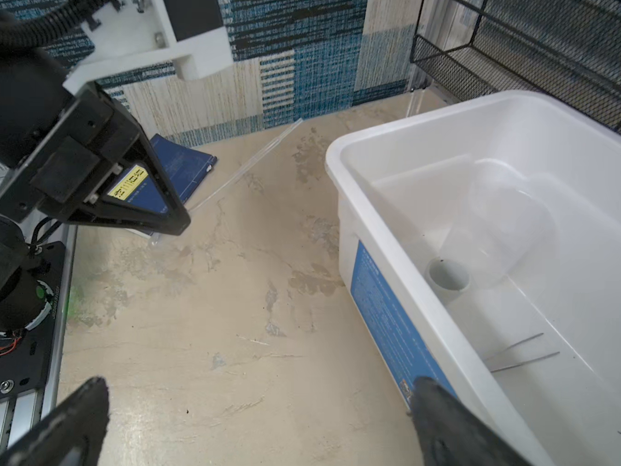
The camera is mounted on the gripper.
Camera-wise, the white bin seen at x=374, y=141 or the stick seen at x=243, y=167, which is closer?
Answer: white bin
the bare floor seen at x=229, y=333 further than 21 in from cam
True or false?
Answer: false
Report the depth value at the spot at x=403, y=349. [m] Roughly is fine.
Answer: 0.28
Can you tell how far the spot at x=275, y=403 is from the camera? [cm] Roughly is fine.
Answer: 32
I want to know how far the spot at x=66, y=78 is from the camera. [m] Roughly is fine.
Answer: 0.13
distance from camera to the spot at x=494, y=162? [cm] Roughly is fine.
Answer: 38
